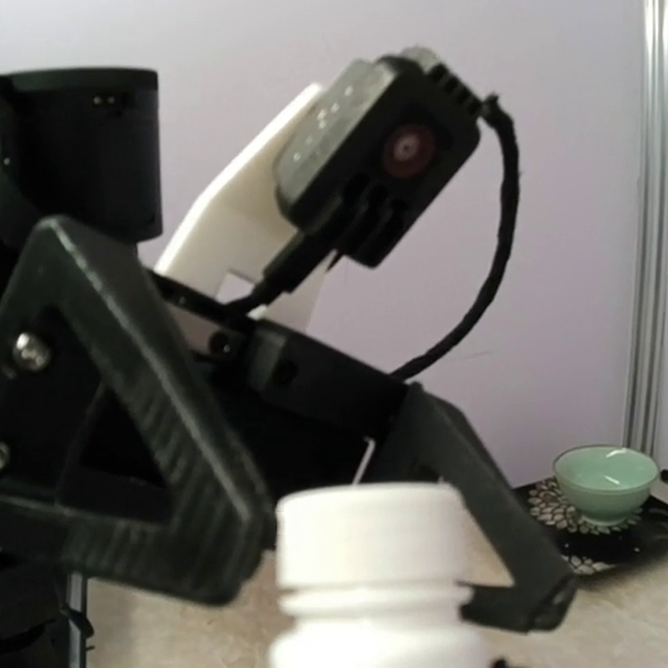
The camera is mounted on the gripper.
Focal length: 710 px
Q1. Which of the image's two halves, left or right, should you print if you want the part of the dark patterned tray @ (642, 530) in the print?
A1. right

Q2. Should a rope on the pale green bowl @ (606, 482) be pulled leftwards to centre it in the frame?
A2. yes

Q3. With the least rotation, the arm should get the dark patterned tray @ (642, 530) off the edge of the image. Should the camera yaw right or left?
A3. left

